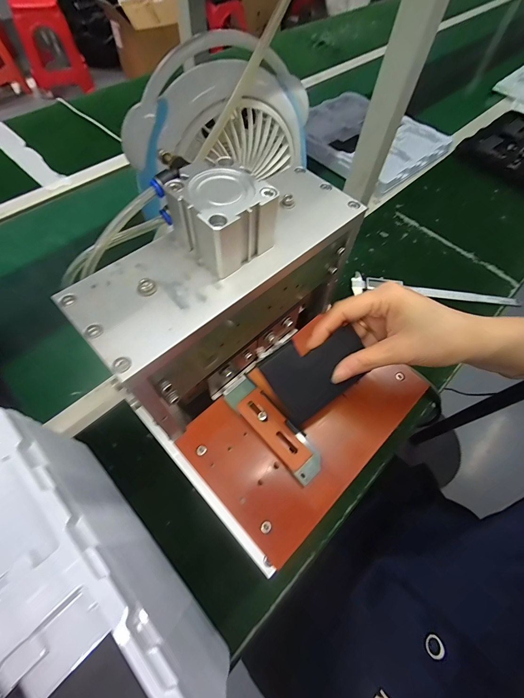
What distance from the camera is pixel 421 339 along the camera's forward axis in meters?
0.233

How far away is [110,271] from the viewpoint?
0.672 ft

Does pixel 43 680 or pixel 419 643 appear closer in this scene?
pixel 43 680

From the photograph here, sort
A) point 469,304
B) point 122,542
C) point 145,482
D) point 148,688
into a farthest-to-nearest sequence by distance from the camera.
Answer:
point 469,304
point 145,482
point 122,542
point 148,688

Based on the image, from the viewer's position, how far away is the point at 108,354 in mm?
175

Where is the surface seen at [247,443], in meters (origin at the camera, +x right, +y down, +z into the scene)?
(-0.014, 0.089, 0.290)

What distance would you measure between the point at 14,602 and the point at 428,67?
8.505 ft

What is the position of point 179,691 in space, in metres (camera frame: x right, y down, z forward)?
(-0.048, 0.201, 0.181)

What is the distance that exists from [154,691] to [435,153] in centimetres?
94.4

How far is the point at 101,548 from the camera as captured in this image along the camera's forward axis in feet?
0.716

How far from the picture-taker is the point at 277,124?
15.53 inches

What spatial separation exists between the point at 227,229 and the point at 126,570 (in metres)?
0.249

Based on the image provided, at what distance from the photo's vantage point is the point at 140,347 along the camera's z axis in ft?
0.589

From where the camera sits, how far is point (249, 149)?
0.397 meters

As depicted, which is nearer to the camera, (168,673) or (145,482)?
(168,673)

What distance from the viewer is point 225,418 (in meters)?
0.296

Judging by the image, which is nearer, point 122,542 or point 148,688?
point 148,688

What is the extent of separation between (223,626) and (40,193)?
76.9 cm

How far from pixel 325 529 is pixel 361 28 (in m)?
1.502

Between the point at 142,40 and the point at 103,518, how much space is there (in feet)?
9.372

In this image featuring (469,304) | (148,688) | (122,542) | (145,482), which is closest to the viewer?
(148,688)

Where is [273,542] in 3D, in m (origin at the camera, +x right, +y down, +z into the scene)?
(0.010, 0.158, 0.251)

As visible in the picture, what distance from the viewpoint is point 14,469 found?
0.233m
